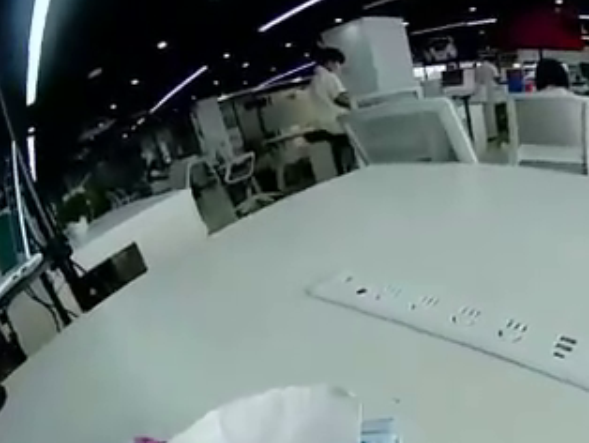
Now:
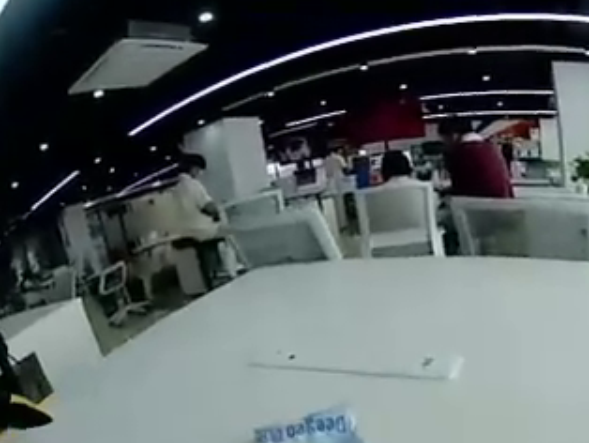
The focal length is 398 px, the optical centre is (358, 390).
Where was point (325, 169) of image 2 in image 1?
[474, 74]
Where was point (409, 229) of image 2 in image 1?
[563, 147]
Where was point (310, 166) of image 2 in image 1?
[457, 67]
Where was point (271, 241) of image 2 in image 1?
[393, 135]
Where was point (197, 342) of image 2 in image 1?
[266, 251]
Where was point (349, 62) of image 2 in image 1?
out of view
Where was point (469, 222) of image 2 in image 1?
out of view
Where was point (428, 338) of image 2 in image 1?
[573, 298]
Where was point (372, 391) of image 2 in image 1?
[459, 383]
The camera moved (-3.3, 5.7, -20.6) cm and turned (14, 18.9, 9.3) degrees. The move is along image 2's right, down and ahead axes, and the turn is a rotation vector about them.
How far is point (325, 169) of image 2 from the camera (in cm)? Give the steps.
In image 1: (474, 74)
Lens distortion: too large to triangulate
Estimated depth ≈ 359.0 cm
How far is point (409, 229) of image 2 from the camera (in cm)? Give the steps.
In image 1: (563, 147)
Lens distortion: too large to triangulate
Estimated depth ≈ 240.9 cm
